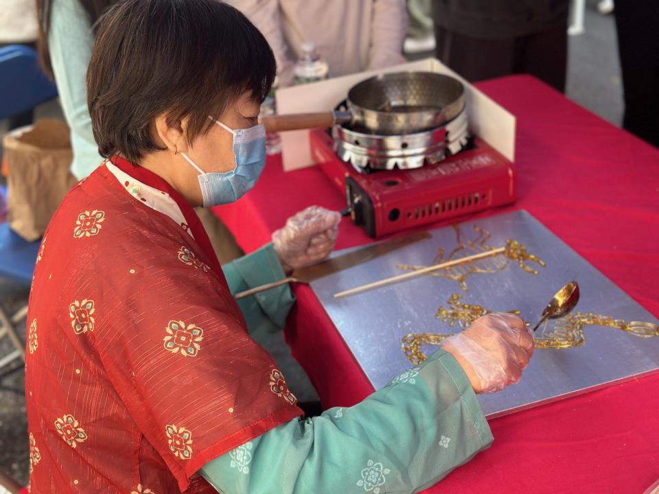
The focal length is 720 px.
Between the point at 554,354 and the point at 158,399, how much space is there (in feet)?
1.82

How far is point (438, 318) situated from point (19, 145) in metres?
1.38

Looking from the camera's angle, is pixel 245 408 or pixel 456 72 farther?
pixel 456 72

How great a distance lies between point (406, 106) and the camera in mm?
1617

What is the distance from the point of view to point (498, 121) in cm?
147

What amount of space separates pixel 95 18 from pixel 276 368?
1308mm

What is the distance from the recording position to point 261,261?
1.30 m

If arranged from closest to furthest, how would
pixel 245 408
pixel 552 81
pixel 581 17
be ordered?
pixel 245 408 < pixel 552 81 < pixel 581 17

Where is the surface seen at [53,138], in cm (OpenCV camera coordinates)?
(-80, -31, 208)

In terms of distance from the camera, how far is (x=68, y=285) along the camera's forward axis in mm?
879

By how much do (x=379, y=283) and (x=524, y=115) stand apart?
2.62ft

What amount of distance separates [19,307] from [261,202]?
1.45 metres

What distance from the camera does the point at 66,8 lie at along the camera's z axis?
1.79 m

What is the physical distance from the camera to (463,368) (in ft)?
2.84

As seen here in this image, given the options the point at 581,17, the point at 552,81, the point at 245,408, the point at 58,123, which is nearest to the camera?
the point at 245,408

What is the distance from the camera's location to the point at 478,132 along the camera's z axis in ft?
5.12

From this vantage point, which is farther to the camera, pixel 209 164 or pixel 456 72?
pixel 456 72

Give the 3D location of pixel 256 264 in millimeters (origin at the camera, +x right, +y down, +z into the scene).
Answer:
(-133, 32, 1304)

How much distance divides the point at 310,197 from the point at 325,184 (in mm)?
66

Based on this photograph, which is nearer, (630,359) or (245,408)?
(245,408)

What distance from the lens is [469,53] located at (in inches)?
101

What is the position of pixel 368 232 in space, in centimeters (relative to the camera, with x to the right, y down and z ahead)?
(8, -3, 139)

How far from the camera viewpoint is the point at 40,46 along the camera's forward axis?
6.09 ft
